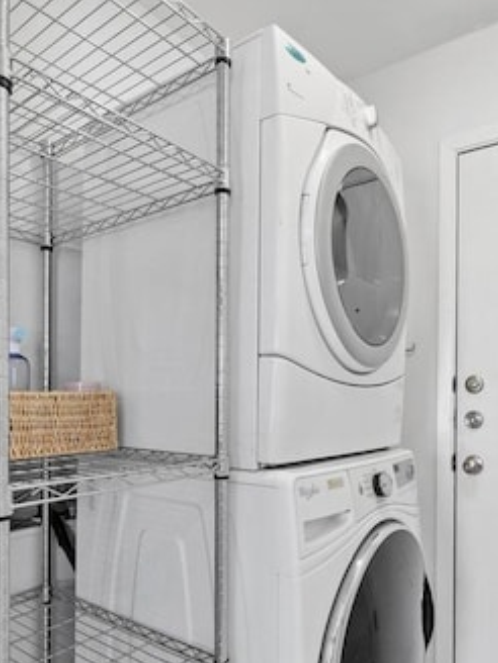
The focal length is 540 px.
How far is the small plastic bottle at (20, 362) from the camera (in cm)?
131.1
